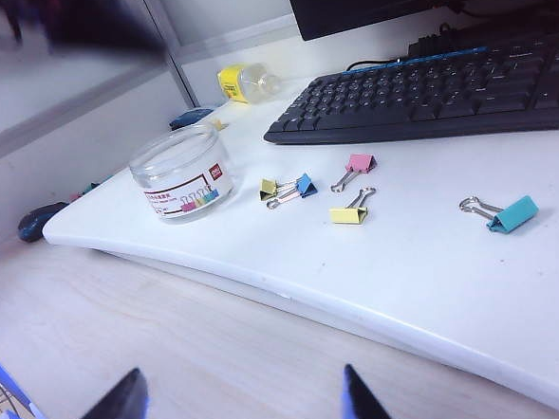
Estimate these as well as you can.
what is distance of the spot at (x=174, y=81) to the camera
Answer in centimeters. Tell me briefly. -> Roughly 98.9 cm from the viewpoint.
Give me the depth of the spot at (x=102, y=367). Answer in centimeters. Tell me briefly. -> The camera is 39.1 cm from the spot at (x=102, y=367).
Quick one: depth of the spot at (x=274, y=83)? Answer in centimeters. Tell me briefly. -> It's 70.2 cm away.
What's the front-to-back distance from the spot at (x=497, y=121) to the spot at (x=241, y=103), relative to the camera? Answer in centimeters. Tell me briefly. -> My estimate is 42.4 cm.
